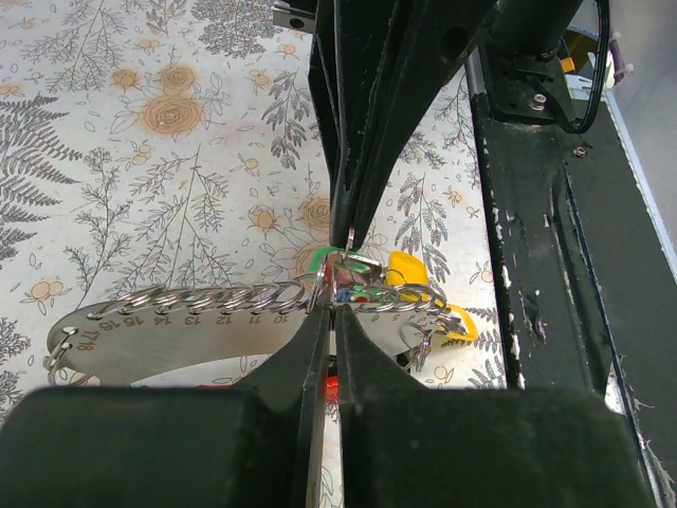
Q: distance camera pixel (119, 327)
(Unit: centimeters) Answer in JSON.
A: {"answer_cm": 13.3}
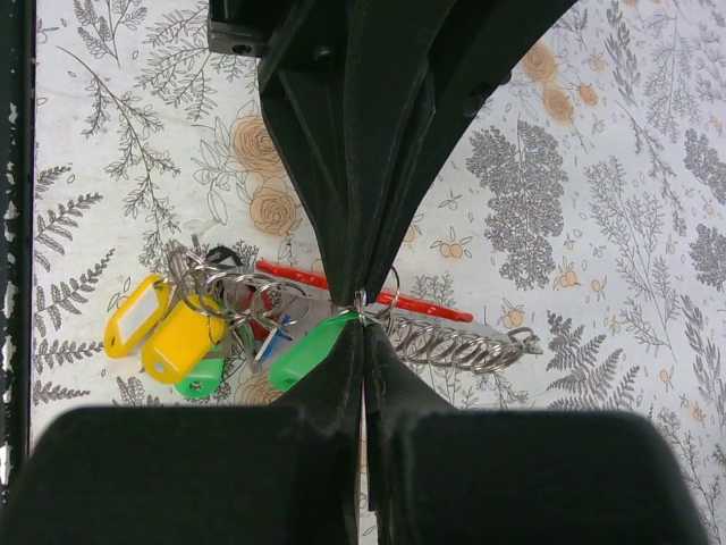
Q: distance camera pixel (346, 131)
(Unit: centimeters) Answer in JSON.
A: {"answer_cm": 11.2}
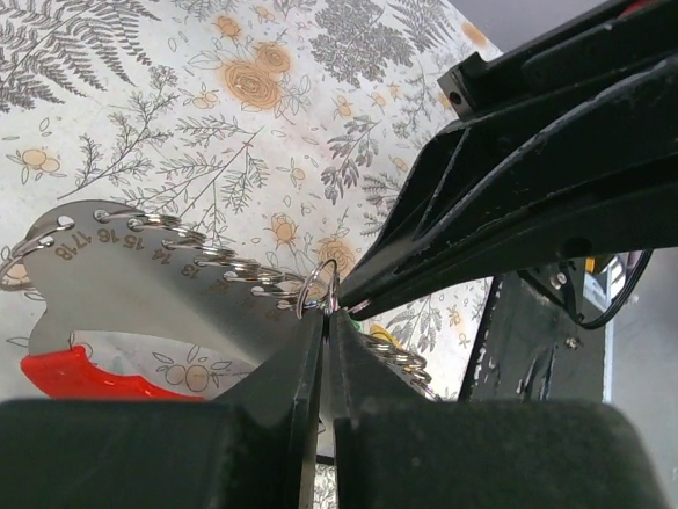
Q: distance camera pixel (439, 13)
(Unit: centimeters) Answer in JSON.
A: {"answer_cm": 53.6}
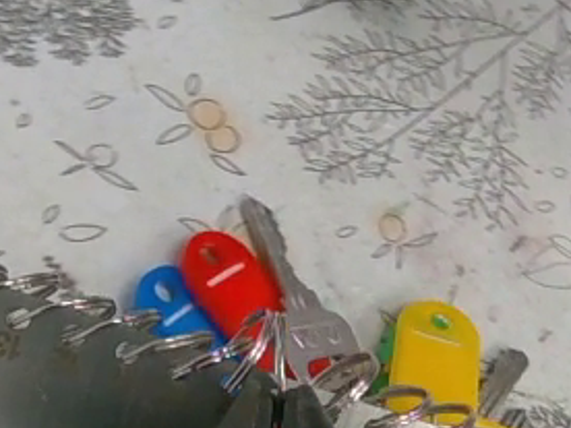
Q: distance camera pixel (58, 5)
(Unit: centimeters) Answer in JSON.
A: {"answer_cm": 21.0}
